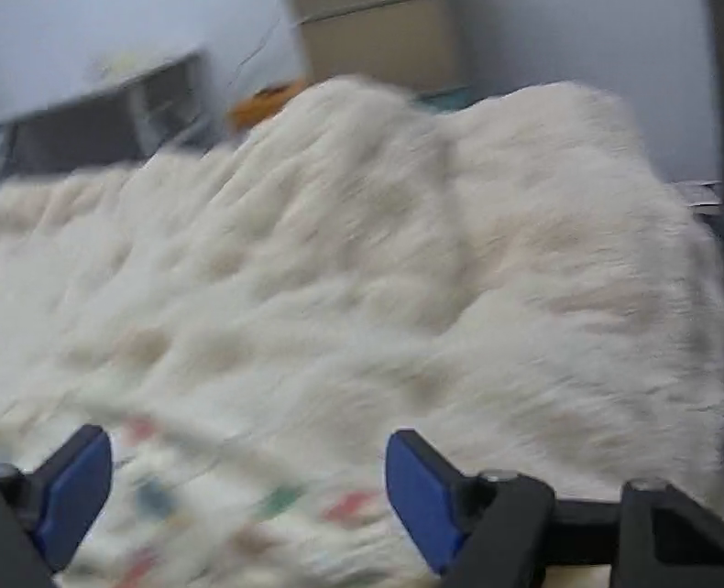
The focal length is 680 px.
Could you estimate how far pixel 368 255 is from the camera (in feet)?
1.936

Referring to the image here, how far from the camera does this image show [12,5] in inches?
82.88

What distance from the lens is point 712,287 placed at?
22.10 inches

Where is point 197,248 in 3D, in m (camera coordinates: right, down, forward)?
(-0.147, -0.041, 0.599)

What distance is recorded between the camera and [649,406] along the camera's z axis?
0.403m

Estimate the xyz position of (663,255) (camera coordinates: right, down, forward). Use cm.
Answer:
(25.6, -3.1, 53.5)

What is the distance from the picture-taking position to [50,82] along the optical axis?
2.212m

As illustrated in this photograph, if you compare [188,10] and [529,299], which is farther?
[188,10]

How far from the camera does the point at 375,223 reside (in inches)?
24.10

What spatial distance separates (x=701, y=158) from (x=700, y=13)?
41.1cm

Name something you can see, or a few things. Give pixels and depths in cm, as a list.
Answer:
- printed garment (224, 528): 23.4 cm
- grey rack (87, 125): 207.2 cm

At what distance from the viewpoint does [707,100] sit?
64.98 inches

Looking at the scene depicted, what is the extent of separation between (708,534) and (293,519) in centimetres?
17.7

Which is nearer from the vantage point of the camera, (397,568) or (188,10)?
(397,568)

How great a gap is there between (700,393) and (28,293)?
2.810ft

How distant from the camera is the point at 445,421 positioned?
267 millimetres

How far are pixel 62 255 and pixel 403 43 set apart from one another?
0.919m

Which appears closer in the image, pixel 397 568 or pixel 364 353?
pixel 397 568
